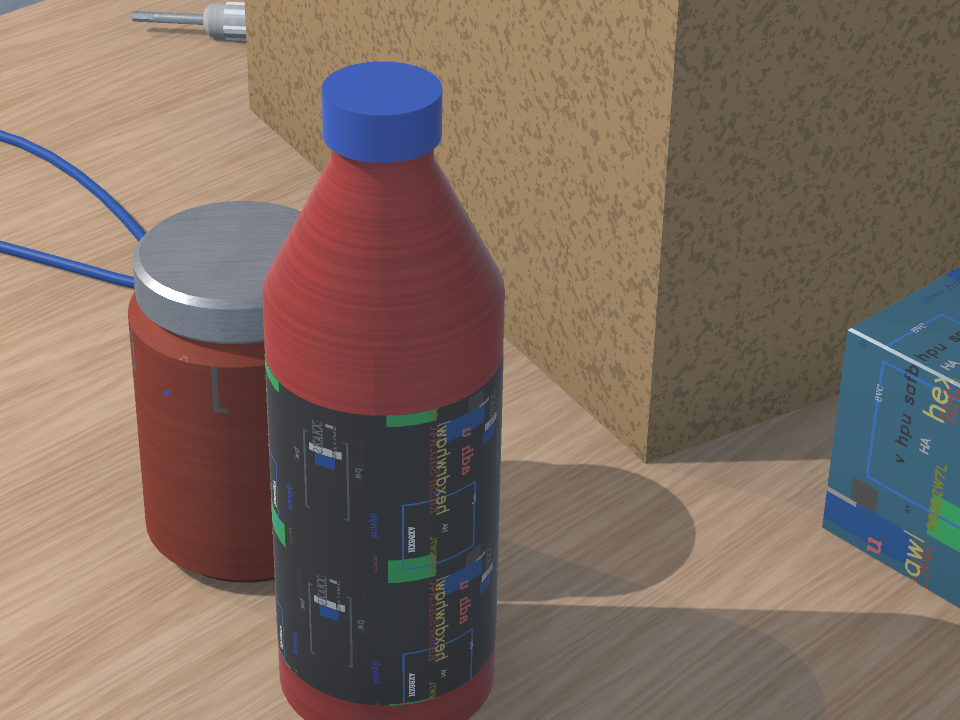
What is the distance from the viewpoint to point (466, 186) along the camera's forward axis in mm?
795

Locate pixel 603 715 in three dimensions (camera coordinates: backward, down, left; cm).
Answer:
(-63.5, 10.3, -3.6)

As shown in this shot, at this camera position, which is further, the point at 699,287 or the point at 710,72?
the point at 699,287

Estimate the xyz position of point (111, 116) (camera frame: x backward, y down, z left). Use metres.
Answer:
(-0.943, -0.105, 0.158)

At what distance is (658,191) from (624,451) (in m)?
0.103

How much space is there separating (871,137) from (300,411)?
0.805 ft

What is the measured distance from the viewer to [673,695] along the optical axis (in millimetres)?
642

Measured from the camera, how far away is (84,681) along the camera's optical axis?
0.643m

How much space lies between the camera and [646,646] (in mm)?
660

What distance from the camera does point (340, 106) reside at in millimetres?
536

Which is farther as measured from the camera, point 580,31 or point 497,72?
point 497,72

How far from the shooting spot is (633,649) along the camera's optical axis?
659 millimetres

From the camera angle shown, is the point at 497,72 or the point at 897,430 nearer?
the point at 897,430

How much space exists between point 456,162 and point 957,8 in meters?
0.189

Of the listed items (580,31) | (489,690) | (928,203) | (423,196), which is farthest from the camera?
(928,203)

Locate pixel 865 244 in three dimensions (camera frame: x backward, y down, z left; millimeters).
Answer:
(-743, -39, -130)

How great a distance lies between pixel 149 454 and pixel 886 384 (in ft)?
0.735

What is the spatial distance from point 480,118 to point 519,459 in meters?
0.123

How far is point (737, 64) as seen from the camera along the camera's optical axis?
0.670 m

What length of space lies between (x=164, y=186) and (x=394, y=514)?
35.0cm

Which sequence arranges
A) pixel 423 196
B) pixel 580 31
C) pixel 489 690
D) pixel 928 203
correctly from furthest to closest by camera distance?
pixel 928 203, pixel 580 31, pixel 489 690, pixel 423 196

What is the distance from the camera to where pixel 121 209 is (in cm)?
86.7

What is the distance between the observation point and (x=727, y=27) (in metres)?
0.661
